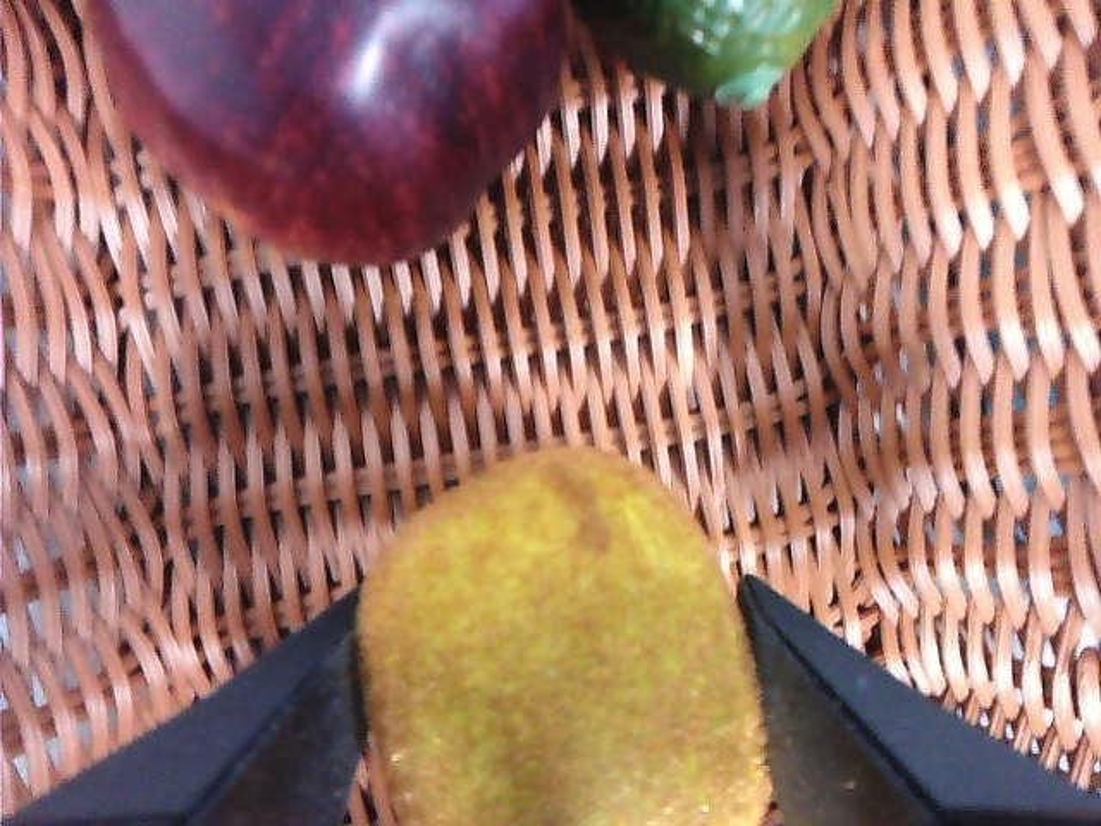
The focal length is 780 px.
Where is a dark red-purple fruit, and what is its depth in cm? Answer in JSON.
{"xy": [325, 121], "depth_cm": 9.4}
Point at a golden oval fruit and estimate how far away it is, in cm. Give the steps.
Pixel: (558, 637)
Edge pixels: (358, 636), (747, 636)
Size in the image = 747 - 358 = 389 px
Physical size ≈ 5.1 cm
Depth = focal length × physical size / size in the image = 780 × 5.1 / 389 = 10.2 cm
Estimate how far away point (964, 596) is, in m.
0.132
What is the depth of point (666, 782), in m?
0.097
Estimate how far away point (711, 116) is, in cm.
14.7
